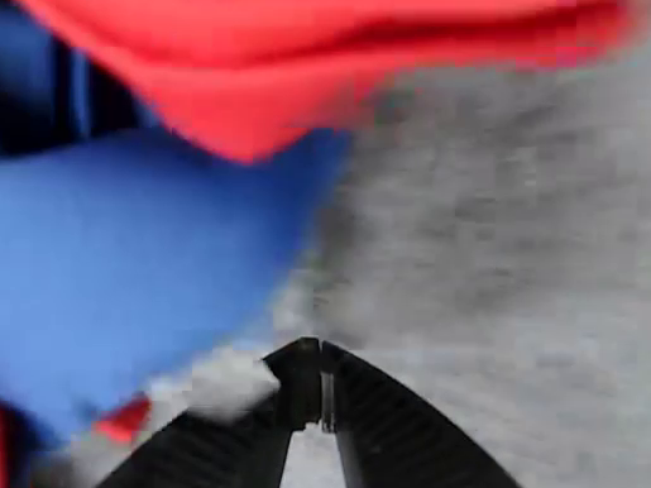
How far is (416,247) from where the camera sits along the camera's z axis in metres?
0.12

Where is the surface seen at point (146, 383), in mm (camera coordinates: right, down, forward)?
(-25, 19, 80)

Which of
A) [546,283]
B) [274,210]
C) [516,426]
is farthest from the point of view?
[516,426]

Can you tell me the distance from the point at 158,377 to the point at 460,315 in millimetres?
68

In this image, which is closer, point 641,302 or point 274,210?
point 274,210

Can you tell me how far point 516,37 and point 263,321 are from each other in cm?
8.6

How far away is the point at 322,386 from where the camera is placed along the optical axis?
4.54 inches

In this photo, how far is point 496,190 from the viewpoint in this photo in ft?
0.35

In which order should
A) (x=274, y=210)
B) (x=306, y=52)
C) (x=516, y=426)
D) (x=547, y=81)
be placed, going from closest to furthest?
(x=306, y=52) → (x=274, y=210) → (x=547, y=81) → (x=516, y=426)

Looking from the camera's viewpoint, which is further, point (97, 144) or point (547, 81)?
point (547, 81)

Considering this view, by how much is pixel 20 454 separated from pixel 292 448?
0.07m

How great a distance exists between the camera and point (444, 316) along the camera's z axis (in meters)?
0.12

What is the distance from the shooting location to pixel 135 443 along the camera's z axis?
15.1cm

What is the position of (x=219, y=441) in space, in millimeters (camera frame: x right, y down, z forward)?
(-17, 32, 94)

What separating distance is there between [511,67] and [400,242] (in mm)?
38

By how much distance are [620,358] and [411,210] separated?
6.2 centimetres

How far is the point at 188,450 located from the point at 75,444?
7.6 cm

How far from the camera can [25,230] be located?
0.215 feet

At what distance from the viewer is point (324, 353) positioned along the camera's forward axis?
0.386ft

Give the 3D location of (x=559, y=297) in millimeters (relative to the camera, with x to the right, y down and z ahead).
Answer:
(49, 11, 120)

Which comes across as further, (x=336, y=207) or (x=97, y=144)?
(x=336, y=207)

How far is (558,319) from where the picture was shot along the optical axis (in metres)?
0.12

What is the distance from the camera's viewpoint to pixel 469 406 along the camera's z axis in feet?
0.46
